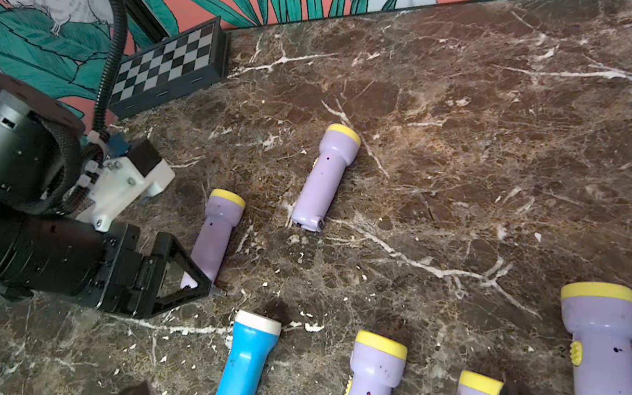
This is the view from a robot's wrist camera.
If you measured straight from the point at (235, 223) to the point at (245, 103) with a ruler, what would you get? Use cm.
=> Around 21.8 centimetres.
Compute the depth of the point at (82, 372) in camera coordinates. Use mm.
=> Around 443 millimetres.
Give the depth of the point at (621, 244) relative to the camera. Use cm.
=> Around 29.9 centimetres.
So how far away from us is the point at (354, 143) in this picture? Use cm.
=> Around 41.5 centimetres.
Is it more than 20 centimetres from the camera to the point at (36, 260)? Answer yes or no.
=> Yes.
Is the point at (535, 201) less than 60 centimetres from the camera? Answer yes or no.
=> Yes.
